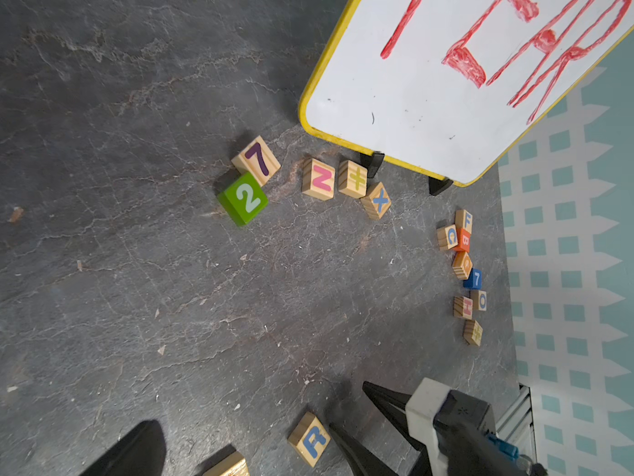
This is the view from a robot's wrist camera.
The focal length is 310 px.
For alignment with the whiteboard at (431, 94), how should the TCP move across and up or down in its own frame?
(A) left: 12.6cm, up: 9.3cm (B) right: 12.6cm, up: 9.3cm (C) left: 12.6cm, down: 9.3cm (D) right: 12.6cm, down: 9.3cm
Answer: B
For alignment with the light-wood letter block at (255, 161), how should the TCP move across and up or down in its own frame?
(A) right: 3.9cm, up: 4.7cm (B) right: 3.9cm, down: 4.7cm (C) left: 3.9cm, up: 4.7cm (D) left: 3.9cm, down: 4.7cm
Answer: C
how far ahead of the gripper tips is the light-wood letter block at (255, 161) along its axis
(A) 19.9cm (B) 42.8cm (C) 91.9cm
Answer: A
